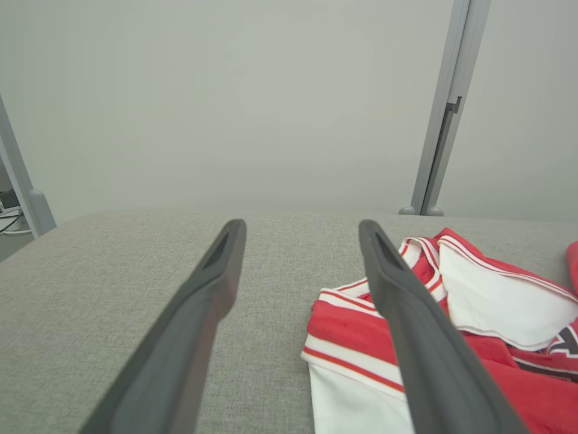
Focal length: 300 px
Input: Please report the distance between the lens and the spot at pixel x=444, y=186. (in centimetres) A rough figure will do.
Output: 70 cm
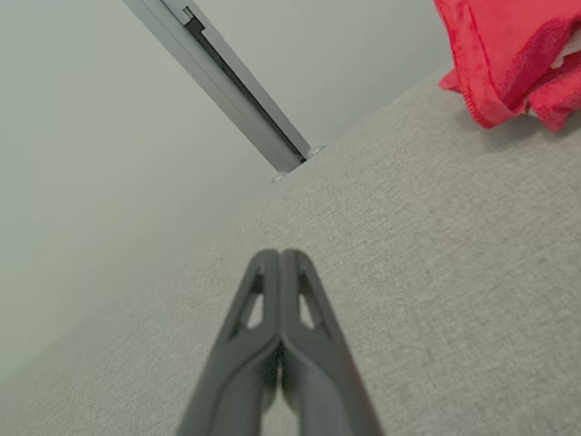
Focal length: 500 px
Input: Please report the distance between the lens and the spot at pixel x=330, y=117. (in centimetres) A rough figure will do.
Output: 73 cm
